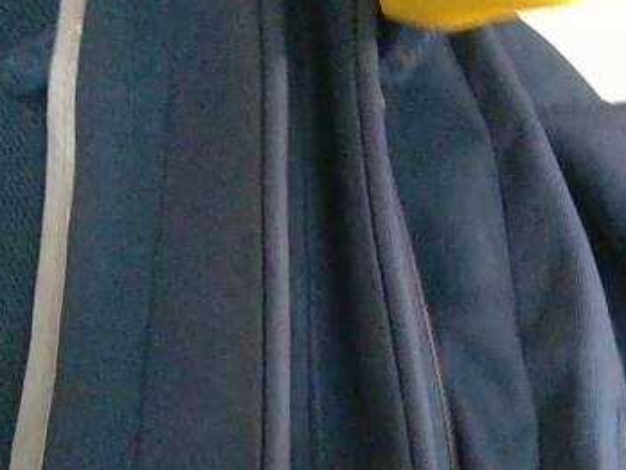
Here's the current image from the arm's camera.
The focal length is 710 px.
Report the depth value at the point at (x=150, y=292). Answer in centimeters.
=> 13.8 centimeters
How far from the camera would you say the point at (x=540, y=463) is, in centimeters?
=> 12.9 centimeters
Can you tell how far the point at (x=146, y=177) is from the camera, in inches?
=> 5.9 inches
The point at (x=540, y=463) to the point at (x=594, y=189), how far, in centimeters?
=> 6.4 centimeters
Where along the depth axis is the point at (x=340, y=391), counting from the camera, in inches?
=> 5.1 inches
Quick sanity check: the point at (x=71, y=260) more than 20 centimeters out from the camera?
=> no
